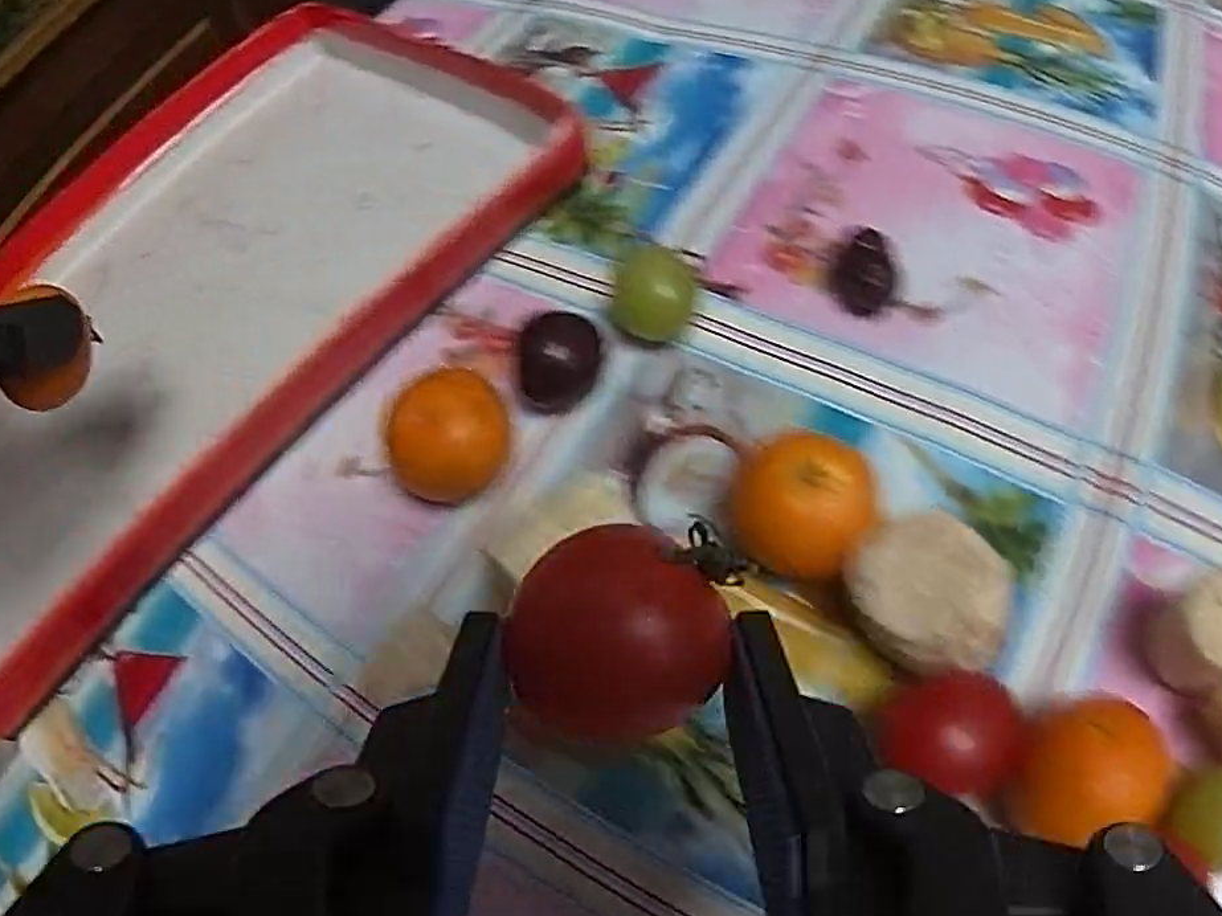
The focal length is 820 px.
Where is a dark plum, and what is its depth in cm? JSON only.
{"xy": [558, 358], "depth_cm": 21.8}
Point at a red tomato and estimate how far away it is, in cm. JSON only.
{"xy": [617, 632], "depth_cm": 10.6}
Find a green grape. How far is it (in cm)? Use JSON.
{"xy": [654, 291], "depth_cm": 22.2}
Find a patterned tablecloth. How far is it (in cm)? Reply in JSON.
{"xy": [1018, 199], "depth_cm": 23.9}
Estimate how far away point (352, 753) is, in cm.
19.1
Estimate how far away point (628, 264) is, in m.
0.23
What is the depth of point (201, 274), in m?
0.29
